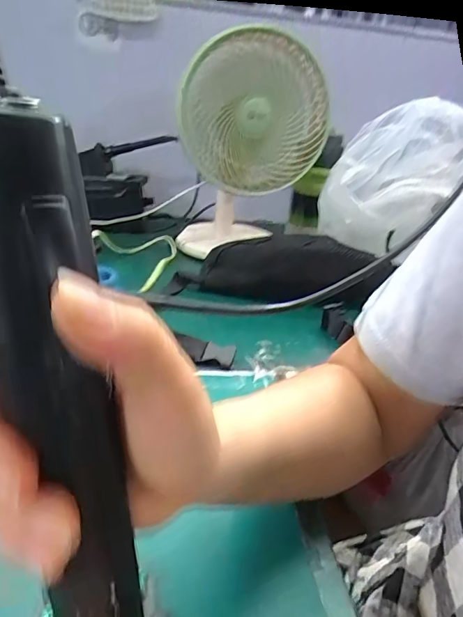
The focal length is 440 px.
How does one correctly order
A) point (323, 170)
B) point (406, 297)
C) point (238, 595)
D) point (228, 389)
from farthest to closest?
point (323, 170) → point (228, 389) → point (406, 297) → point (238, 595)

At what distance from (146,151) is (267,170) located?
261mm

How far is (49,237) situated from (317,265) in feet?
1.77

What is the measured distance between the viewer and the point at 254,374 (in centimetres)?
45.1

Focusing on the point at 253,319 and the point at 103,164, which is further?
the point at 103,164

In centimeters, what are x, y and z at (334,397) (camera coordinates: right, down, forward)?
(6.9, 6.0, 29.6)

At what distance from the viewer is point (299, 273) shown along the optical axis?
0.65 metres

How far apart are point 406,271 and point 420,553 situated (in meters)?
0.24

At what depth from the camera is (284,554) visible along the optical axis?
27.8 cm

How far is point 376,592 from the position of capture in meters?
0.35

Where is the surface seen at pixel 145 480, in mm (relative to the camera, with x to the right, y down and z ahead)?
(-33, 66, 169)

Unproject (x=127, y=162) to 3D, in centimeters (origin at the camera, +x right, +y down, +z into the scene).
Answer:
(-19.3, -27.0, 81.2)

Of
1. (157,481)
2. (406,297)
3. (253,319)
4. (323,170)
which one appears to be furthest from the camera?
(323,170)

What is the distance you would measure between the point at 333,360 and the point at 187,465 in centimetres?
20.2

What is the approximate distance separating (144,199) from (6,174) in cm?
76.6

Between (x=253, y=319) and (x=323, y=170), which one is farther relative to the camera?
(x=323, y=170)

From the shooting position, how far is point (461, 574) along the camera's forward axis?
0.26 metres

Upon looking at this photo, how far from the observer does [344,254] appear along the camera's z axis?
642 millimetres

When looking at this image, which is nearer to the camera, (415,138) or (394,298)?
(394,298)

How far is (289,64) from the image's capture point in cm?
63.5

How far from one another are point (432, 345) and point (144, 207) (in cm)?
70.5

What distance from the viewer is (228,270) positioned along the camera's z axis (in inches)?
24.98

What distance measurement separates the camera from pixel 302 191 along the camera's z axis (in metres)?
0.82
